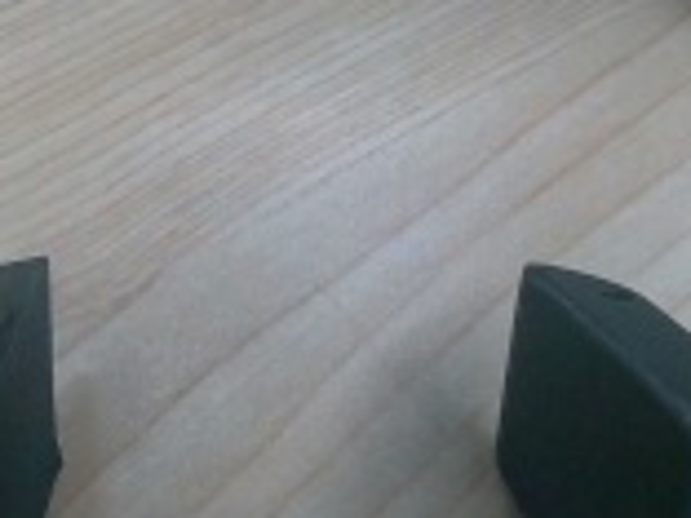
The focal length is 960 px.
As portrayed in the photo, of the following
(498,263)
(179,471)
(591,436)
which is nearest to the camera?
(591,436)

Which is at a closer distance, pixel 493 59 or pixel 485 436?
pixel 485 436

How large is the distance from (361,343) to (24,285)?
0.149 feet

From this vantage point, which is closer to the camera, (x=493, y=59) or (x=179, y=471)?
(x=179, y=471)

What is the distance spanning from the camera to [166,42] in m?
0.137

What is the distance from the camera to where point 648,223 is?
13.3cm

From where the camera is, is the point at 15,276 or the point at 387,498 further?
the point at 387,498

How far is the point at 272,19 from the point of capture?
142mm

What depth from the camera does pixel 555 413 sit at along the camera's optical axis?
89 mm

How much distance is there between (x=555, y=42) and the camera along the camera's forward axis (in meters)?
0.147

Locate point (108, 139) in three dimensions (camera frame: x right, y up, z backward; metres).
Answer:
(-0.032, 0.016, -0.127)

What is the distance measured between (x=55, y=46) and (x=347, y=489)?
0.074m

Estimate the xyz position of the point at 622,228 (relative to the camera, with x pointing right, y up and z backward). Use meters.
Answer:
(0.035, 0.004, -0.132)

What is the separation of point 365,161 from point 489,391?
0.116 ft

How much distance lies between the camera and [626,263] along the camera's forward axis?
0.129 m

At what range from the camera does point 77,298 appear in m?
0.115

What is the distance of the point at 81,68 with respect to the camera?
0.132 metres

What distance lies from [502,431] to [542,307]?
24 mm

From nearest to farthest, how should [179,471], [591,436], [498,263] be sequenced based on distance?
[591,436] → [179,471] → [498,263]

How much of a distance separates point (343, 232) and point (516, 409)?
37 mm

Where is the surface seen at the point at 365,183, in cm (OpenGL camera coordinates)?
(0.2, 1.0, -13.0)

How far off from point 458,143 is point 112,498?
6.6 centimetres

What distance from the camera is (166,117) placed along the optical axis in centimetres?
13.0
